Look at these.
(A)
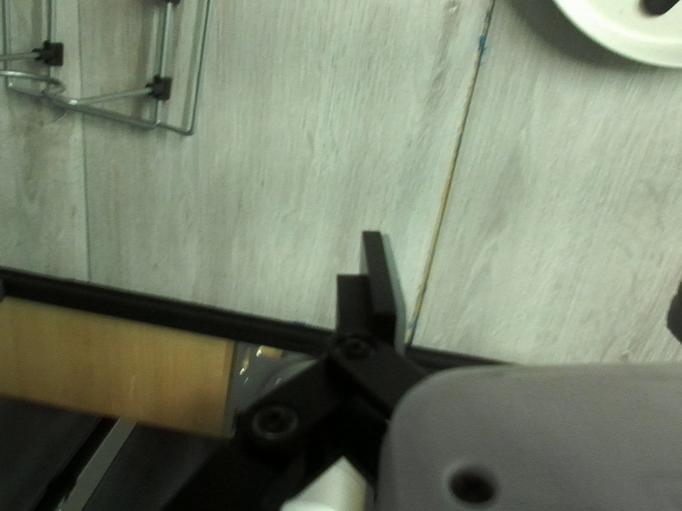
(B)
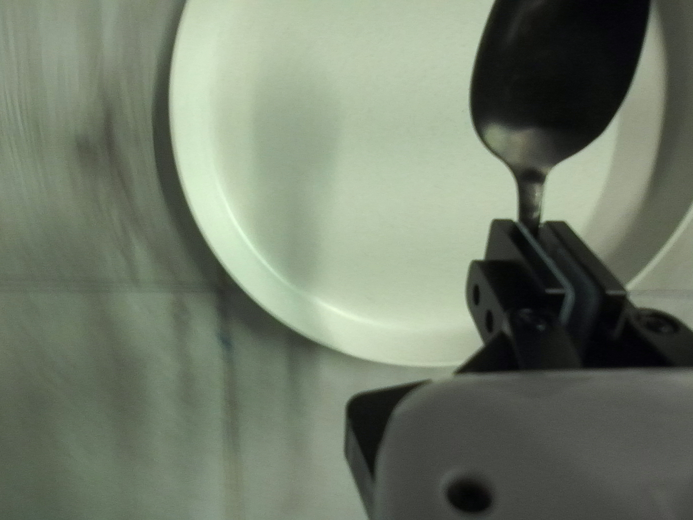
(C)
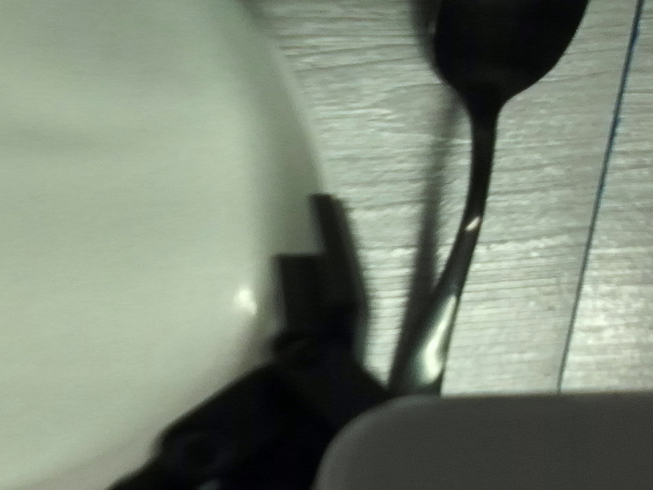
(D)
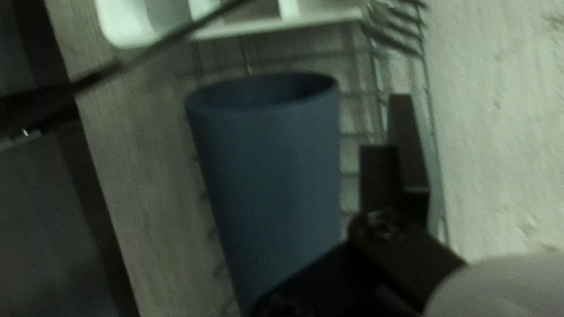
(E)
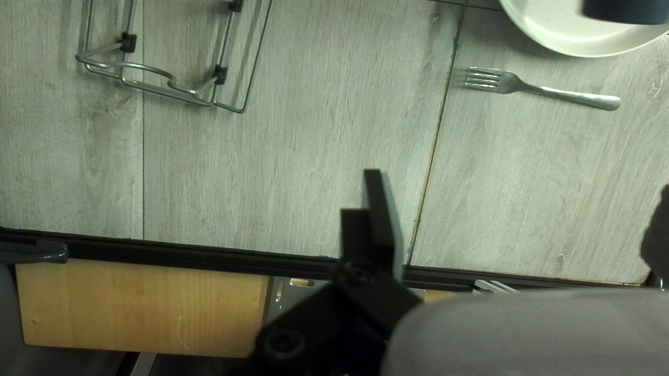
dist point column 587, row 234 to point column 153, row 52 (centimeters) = 52.9
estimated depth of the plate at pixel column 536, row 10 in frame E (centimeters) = 45.8
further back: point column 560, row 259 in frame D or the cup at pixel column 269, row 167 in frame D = cup at pixel column 269, row 167 in frame D
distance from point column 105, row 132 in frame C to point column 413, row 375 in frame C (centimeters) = 11.3
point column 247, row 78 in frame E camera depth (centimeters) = 47.1
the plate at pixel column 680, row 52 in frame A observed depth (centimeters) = 34.5
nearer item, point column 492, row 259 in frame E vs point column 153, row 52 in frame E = point column 153, row 52 in frame E
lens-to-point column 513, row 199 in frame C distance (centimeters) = 19.8
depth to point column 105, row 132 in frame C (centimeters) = 16.1
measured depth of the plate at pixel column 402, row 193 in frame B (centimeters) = 25.6
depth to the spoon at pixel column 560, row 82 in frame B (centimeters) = 14.0
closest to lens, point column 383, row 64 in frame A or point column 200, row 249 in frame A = point column 383, row 64 in frame A
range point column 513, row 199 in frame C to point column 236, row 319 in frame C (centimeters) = 8.0
